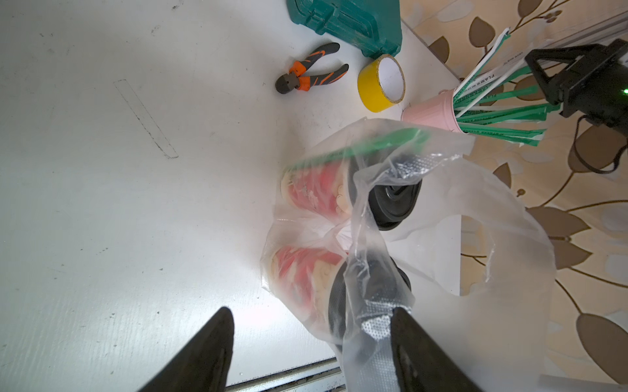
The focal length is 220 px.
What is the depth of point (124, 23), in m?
0.239
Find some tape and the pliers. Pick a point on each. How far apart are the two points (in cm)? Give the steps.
Tape: pixel (380, 78), depth ≈ 43.6 cm
Pliers: pixel (291, 80), depth ≈ 33.8 cm
Difference in the image plane ≈ 17.6 cm
Depth difference = 43.6 - 33.8 = 9.8 cm
Straight-line distance = √(difference in the image plane² + depth difference²) = √(17.6² + 9.8²) = 20.1 cm
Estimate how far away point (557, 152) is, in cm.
57.5
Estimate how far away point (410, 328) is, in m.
0.080
